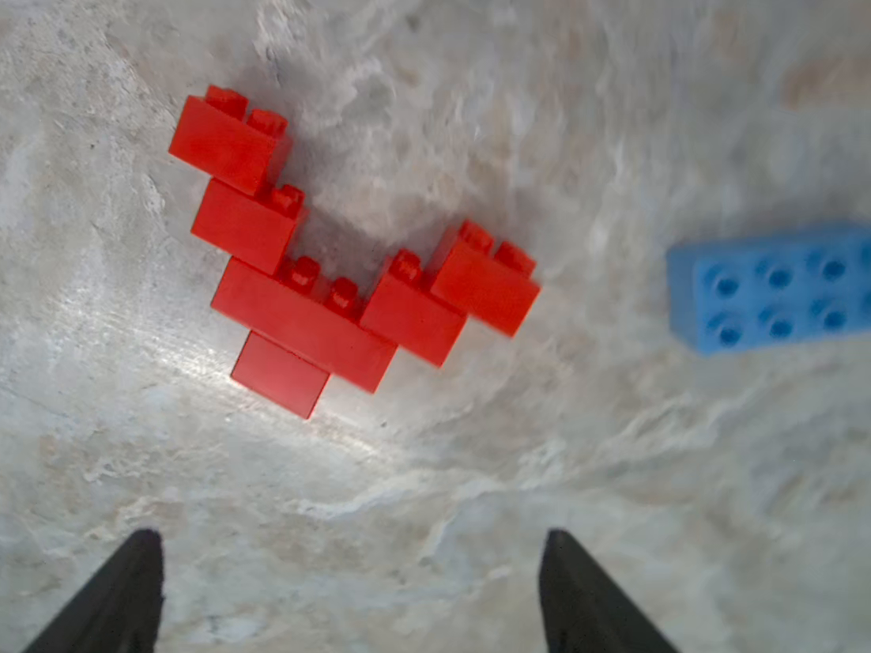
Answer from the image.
from the fingertips, is the red studded bricks at (316, 289) under 30 centimeters away
Reply YES or NO.
Answer: YES
